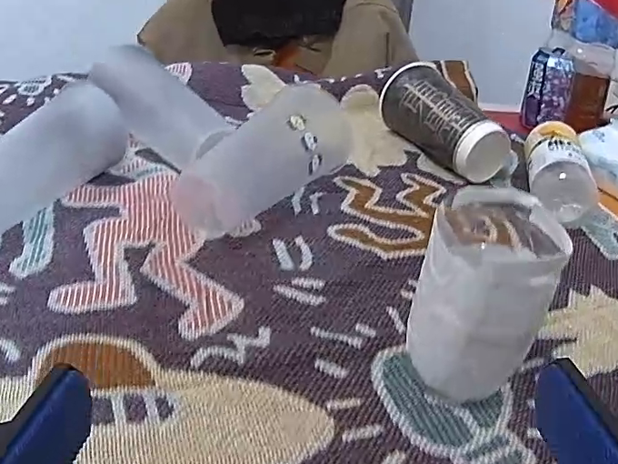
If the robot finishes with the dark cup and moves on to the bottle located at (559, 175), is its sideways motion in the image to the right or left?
right
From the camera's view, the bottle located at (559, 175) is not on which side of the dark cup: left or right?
left
